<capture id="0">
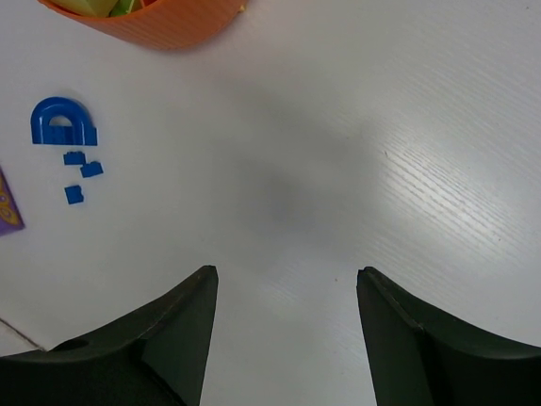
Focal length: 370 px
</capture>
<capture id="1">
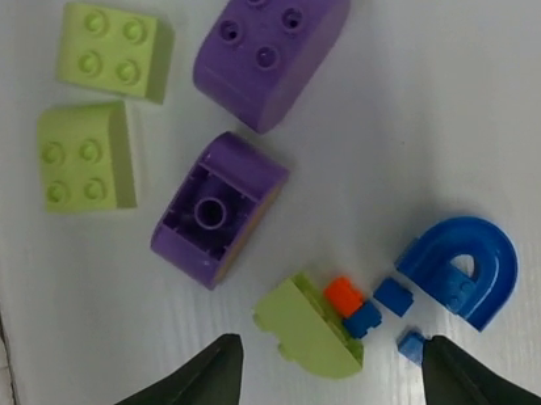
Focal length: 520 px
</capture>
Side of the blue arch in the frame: right.
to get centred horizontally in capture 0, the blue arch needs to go right.
